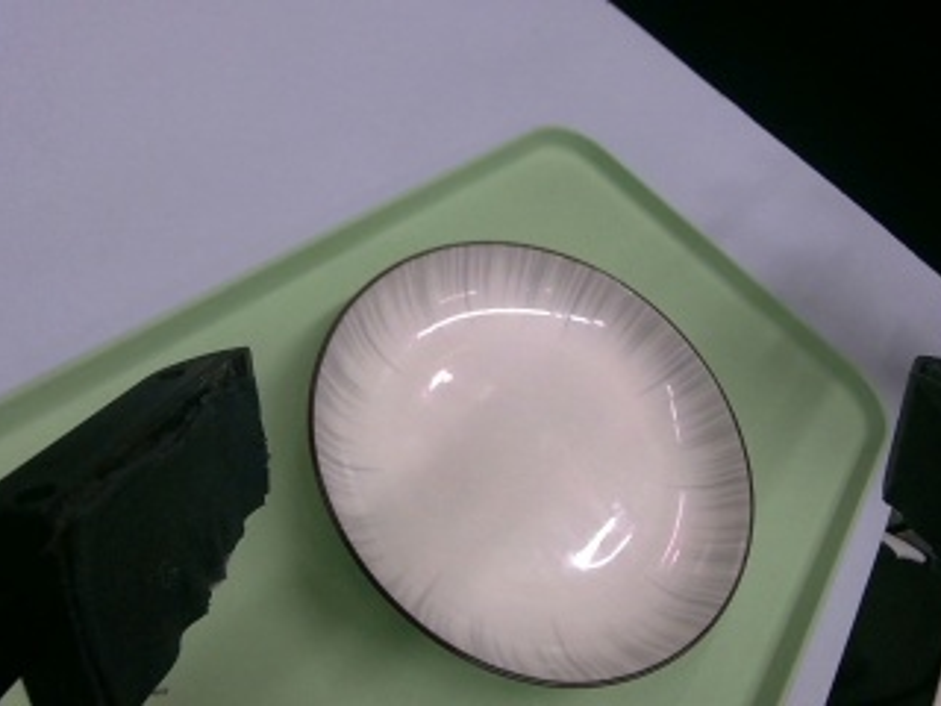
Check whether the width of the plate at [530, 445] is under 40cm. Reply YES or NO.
YES.

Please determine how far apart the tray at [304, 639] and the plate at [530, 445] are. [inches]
4.4in.

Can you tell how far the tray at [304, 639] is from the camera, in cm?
20.6cm.

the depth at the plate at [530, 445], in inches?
10.7in.

